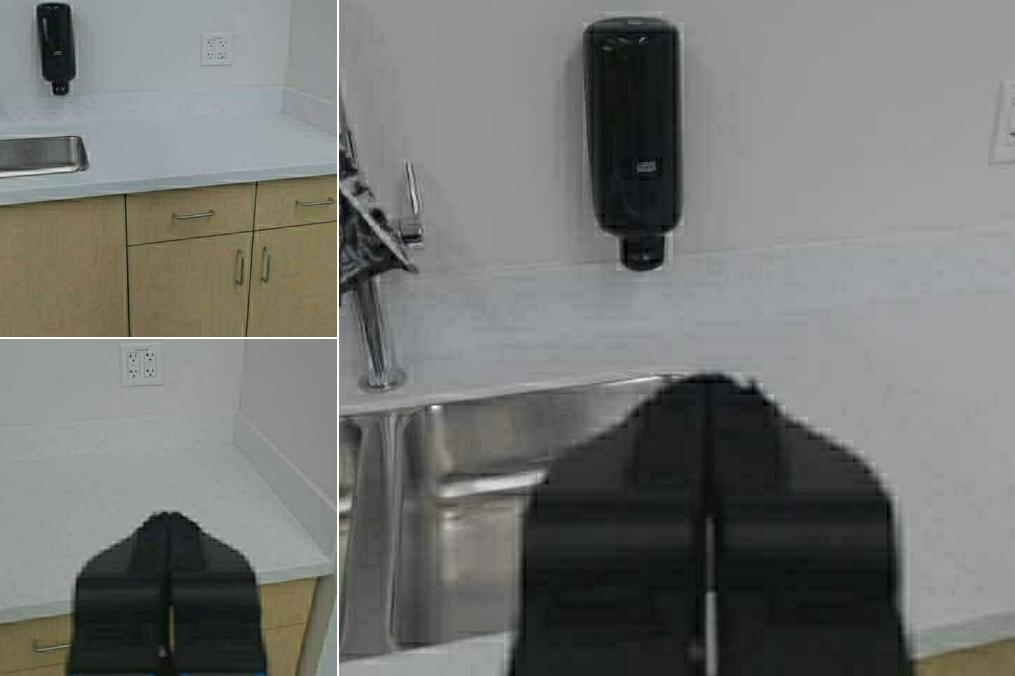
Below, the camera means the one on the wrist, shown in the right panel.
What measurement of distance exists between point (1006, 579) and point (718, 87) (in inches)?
24.83

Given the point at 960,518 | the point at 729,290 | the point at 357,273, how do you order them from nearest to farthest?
the point at 960,518
the point at 357,273
the point at 729,290

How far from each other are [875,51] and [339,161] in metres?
0.614

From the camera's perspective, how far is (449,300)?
112.4 centimetres

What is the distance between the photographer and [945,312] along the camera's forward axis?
122.7cm

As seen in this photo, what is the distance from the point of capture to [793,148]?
1.141 metres

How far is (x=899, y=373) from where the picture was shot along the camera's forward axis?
42.43 inches

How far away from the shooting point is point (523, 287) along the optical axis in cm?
113.7

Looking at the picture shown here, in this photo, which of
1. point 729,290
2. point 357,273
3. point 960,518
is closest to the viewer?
point 960,518

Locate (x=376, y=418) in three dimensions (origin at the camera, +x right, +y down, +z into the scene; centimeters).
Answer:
(-32.9, 8.9, 104.1)

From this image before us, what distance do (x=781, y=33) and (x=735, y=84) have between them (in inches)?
3.03

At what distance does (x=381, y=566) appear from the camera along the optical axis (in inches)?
32.60

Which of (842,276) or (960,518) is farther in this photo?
(842,276)

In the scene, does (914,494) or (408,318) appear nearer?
(914,494)

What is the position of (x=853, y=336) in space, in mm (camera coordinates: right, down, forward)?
(222, -3, 1169)

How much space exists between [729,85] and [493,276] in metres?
0.356

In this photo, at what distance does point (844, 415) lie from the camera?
3.276 feet

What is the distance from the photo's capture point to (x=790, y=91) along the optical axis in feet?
3.644

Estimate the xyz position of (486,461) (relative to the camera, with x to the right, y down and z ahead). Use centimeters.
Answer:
(-22.1, 14.3, 109.4)

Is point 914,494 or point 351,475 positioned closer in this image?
point 914,494

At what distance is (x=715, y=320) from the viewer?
1205 mm

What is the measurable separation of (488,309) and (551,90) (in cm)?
26.9

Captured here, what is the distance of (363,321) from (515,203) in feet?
0.706
